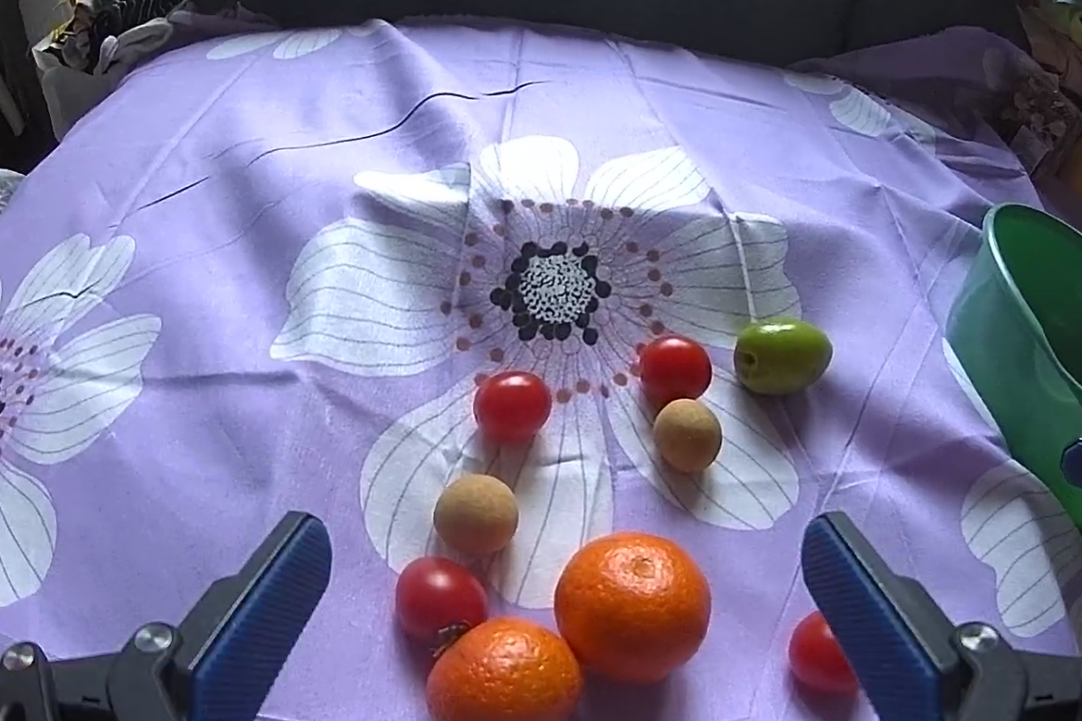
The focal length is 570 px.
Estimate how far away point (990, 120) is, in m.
0.512
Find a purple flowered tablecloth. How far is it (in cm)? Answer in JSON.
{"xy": [294, 141], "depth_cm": 30.2}
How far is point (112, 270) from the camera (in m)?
0.223
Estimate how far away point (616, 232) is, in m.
0.253
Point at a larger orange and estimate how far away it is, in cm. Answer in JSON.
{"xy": [632, 605], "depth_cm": 13.7}
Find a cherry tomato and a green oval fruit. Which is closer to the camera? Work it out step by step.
Cherry tomato: pixel (440, 599), depth: about 14.4 cm
Green oval fruit: pixel (782, 355), depth: about 22.0 cm
Depths: 14.4 < 22.0
Answer: cherry tomato
